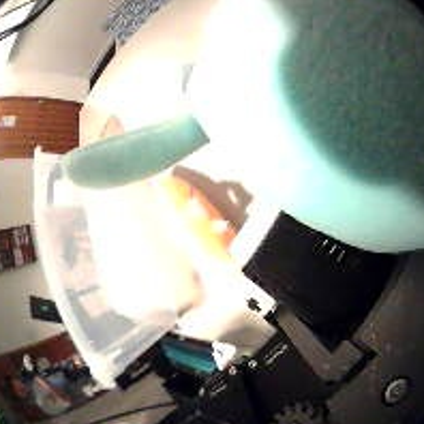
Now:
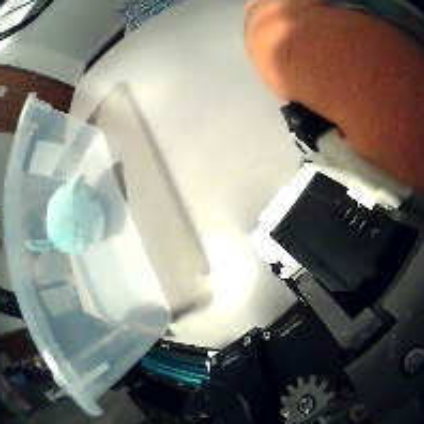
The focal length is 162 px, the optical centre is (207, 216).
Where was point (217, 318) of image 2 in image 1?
[211, 316]
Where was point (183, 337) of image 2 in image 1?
[189, 331]
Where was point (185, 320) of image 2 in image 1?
[188, 317]
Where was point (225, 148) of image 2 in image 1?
[202, 175]
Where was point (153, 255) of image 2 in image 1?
[160, 265]
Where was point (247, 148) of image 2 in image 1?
[218, 173]
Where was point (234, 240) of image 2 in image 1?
[216, 254]
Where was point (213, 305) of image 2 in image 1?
[206, 305]
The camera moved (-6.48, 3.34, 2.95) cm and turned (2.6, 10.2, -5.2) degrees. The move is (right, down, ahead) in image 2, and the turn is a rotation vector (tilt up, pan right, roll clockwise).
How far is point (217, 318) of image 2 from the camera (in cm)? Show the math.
Match in image 1: (211, 316)
Lens distortion: too large to triangulate
Depth by eye ≈ 20.1 cm
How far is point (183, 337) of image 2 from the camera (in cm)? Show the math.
Match in image 1: (189, 331)
Lens distortion: too large to triangulate
Depth by eye ≈ 22.4 cm
